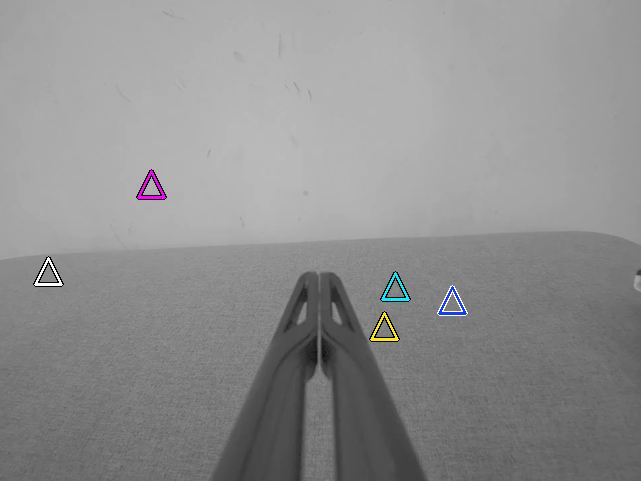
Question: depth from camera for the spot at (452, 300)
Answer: 0.305 m.

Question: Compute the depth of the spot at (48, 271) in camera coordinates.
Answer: 0.470 m.

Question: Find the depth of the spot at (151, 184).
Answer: 0.593 m.

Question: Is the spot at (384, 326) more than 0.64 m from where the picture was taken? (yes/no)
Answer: No.

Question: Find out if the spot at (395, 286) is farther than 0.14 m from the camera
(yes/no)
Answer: Yes.

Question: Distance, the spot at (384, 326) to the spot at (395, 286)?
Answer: 0.065 m.

